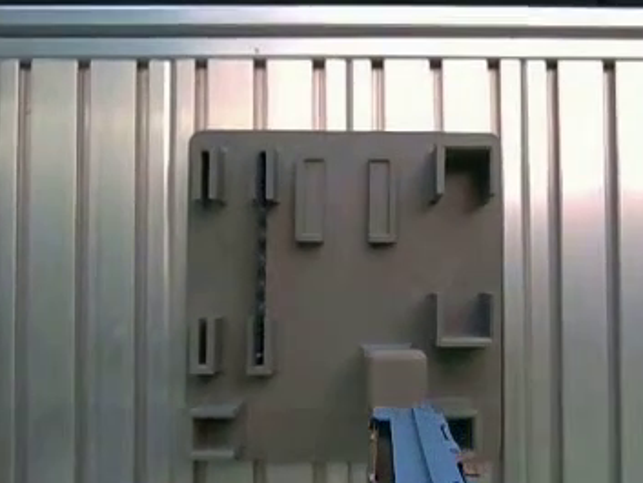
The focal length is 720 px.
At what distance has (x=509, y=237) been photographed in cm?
47.7

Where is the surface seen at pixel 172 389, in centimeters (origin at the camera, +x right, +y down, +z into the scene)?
(-9.8, 9.8, 48.1)

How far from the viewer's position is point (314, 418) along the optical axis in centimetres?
46.8

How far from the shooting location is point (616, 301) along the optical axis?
1.545ft

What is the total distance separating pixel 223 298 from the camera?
1.555 feet

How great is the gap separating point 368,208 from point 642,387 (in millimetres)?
221

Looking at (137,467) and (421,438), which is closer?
(421,438)

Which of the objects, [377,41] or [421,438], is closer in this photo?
[421,438]

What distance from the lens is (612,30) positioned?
1.583 ft

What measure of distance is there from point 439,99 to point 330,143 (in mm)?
82

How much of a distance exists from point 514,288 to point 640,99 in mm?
156

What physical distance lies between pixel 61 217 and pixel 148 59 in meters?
0.121

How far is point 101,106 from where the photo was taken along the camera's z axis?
0.498 meters

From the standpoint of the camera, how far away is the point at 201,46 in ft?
1.627

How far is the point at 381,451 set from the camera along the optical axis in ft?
0.655

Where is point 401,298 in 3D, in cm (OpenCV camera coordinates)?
(5.3, 3.7, 46.7)

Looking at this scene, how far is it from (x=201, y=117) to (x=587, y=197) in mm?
266

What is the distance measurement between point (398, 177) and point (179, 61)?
166 millimetres

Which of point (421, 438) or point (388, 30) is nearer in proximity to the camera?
point (421, 438)

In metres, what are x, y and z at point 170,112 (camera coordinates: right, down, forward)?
(-0.100, -0.086, 0.497)

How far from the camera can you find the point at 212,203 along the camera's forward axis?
478 millimetres
